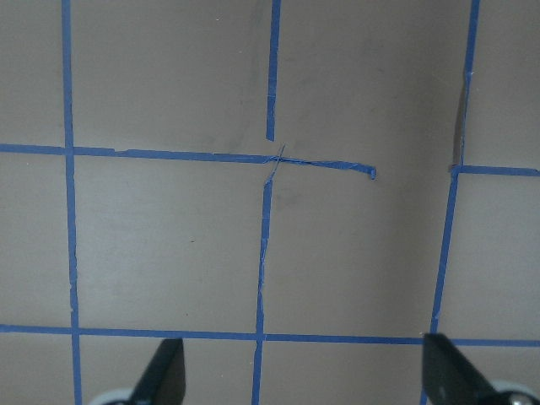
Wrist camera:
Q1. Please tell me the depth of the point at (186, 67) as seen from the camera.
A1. The point at (186, 67) sits about 0.465 m away.

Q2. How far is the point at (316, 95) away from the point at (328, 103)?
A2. It comes to 0.017 m.

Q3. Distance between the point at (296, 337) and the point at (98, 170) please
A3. 0.336 m

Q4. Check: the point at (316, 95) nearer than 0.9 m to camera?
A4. Yes

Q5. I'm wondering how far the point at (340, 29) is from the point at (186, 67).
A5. My estimate is 0.188 m.

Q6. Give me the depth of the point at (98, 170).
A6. Its depth is about 0.482 m.

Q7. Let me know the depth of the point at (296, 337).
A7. I'd estimate 0.528 m.

